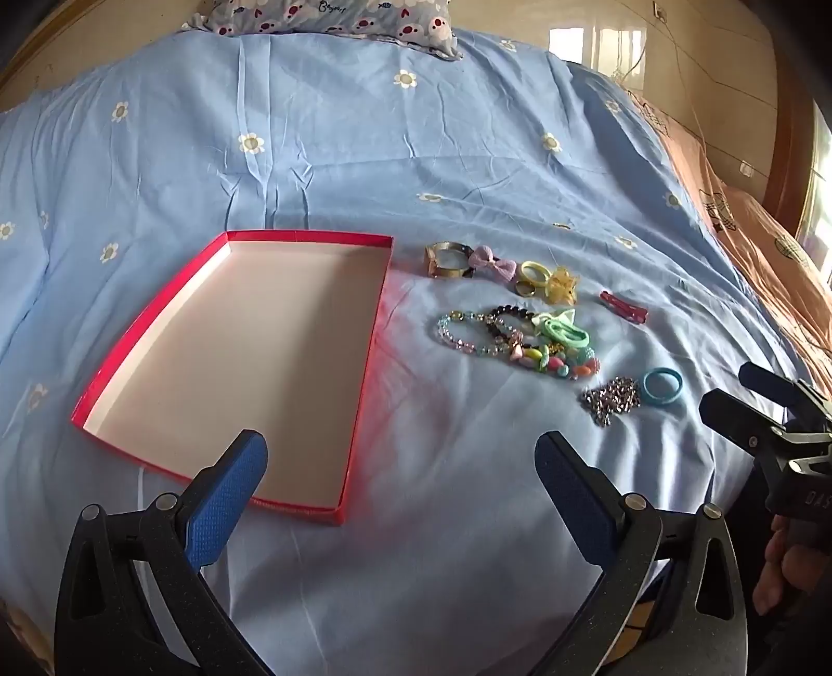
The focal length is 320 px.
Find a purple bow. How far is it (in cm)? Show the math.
Location: (481, 259)
Edge pixels: (471, 253), (515, 271)
Span in the image = sqrt((515 - 471)**2 + (271 - 253)**2) = 48 px
Actual span ~ 4.9 cm
Depth = focal length * actual span / span in the image = 320 * 4.9 / 48 = 32.7 cm
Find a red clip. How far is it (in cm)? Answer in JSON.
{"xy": [631, 313], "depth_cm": 26.9}
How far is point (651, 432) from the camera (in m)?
0.167
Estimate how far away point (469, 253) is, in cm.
34.7
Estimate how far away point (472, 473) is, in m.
0.164
